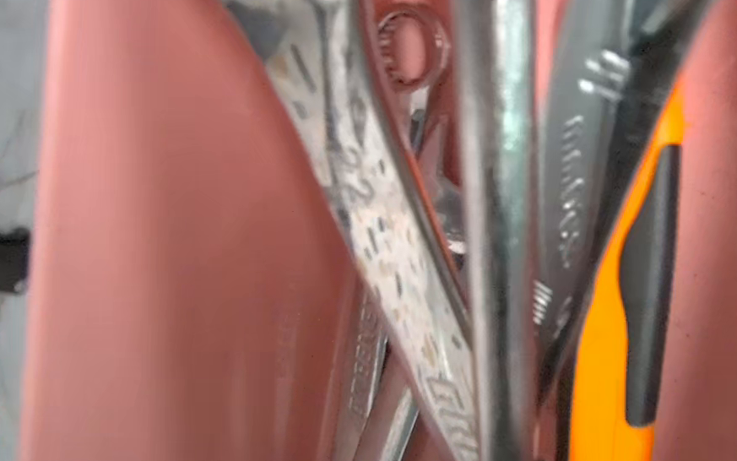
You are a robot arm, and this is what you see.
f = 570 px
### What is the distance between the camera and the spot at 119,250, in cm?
11 cm

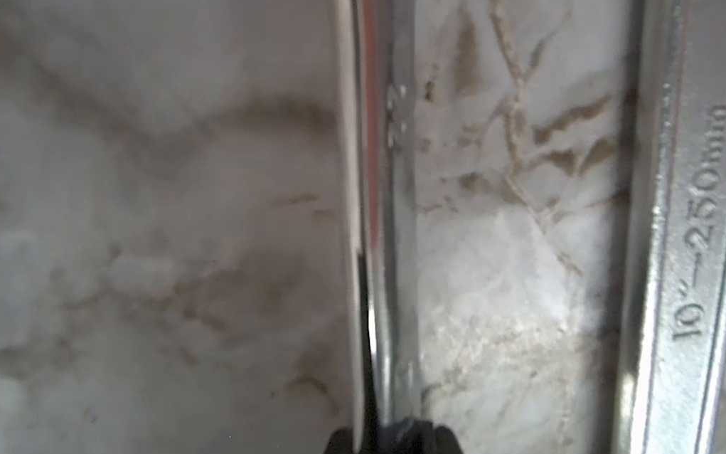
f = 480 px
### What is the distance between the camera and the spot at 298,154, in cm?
8 cm

